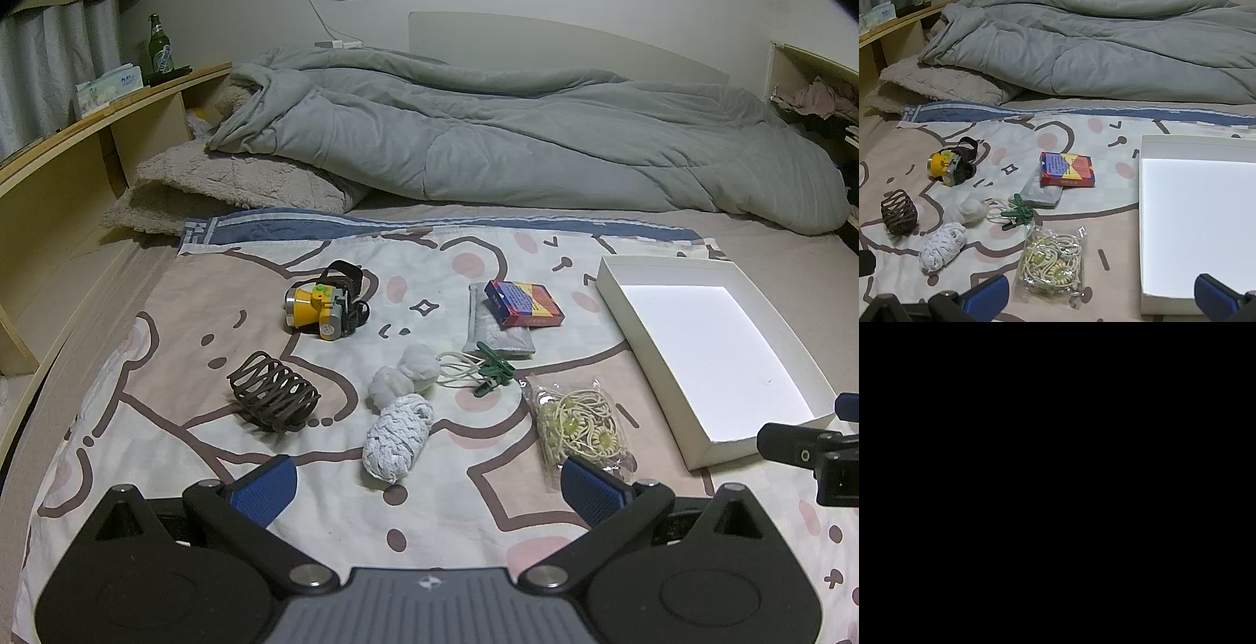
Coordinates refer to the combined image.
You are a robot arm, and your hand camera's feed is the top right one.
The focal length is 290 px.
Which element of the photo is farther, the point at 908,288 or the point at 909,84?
the point at 909,84

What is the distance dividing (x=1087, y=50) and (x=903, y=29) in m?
0.805

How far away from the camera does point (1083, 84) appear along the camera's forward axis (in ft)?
2.495

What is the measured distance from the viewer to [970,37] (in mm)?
751

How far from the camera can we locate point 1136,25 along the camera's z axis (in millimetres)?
827

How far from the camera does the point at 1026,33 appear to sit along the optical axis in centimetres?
81.2

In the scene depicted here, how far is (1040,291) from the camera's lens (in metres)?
0.326

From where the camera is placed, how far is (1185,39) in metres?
0.716

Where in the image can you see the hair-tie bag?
(1052, 266)

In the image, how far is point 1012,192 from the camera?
503 millimetres

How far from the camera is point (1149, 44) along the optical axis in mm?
736

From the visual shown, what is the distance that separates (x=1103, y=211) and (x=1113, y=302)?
155 mm

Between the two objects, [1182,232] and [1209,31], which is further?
[1209,31]

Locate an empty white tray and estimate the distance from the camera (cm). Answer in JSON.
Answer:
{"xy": [1226, 224], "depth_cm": 36.0}

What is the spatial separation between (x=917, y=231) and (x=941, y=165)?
0.153 meters

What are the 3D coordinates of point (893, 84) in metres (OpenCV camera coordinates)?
(-0.549, -0.268, 0.822)

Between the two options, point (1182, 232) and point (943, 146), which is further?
point (943, 146)

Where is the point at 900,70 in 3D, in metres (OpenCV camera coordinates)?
(-0.486, -0.288, 0.761)

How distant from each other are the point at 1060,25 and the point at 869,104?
27.25 inches
